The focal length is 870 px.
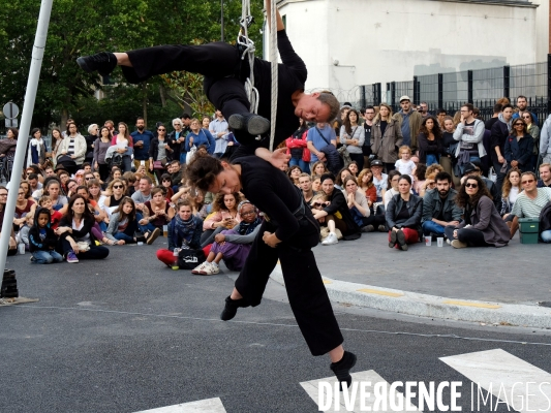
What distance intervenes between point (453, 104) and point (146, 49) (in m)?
15.6

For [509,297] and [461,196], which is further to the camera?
[461,196]

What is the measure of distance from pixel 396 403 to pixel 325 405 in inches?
18.0

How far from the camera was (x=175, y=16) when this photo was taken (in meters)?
46.0

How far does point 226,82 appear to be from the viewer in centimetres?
590

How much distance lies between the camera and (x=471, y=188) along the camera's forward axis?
12323 millimetres

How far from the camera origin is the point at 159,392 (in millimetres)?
5798

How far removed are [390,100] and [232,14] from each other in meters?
23.3

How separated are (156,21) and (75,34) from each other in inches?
179

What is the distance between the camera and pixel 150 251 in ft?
44.4

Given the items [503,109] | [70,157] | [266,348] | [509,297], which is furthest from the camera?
[70,157]

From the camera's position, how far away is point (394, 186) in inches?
548

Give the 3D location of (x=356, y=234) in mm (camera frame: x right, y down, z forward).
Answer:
(1257, 443, 13513)

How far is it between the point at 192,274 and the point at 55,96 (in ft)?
112

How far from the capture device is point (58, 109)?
4455 centimetres

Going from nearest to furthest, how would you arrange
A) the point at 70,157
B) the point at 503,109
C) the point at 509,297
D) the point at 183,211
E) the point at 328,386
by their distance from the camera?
1. the point at 328,386
2. the point at 509,297
3. the point at 183,211
4. the point at 503,109
5. the point at 70,157

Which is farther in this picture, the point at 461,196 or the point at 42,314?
the point at 461,196

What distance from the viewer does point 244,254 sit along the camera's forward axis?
11.4 metres

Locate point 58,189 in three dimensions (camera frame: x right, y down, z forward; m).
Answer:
(-3.61, -0.28, 14.43)

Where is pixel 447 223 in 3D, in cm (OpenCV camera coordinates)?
(249, 25, 1260)

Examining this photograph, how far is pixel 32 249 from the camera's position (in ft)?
40.7

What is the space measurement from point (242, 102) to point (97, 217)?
925 cm

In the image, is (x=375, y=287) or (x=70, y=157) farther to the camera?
(x=70, y=157)
